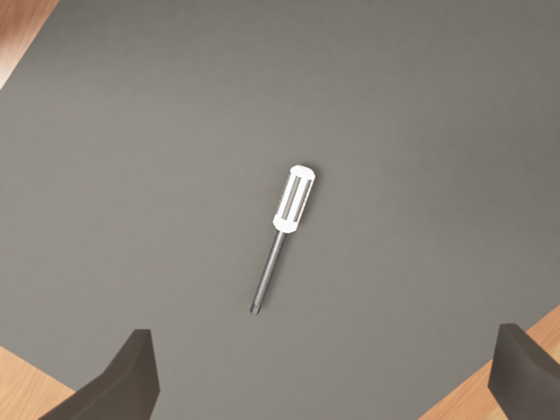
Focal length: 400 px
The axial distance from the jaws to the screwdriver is 18 centimetres.
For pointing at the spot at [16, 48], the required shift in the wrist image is up.
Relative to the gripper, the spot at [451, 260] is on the right.
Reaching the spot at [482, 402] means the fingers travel 18 centimetres to the right, 22 centimetres down and 20 centimetres forward.
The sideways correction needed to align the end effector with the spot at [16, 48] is 19 centimetres to the left.
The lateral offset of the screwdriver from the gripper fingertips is 1 centimetre to the left.
